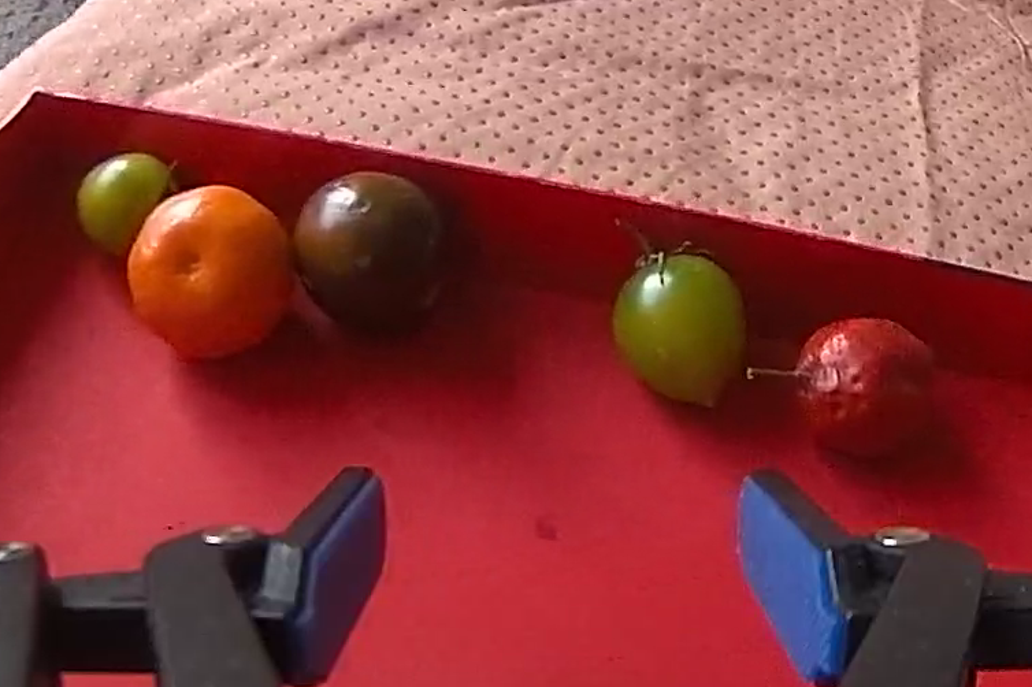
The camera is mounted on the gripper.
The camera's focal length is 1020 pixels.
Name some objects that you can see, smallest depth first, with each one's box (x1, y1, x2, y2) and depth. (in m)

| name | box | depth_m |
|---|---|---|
| small orange fruit | [126, 185, 294, 360] | 0.215 |
| red fruit | [792, 317, 933, 457] | 0.220 |
| dark brown fruit | [293, 171, 445, 331] | 0.227 |
| green tomato | [613, 253, 746, 406] | 0.228 |
| green tomato | [75, 152, 174, 256] | 0.238 |

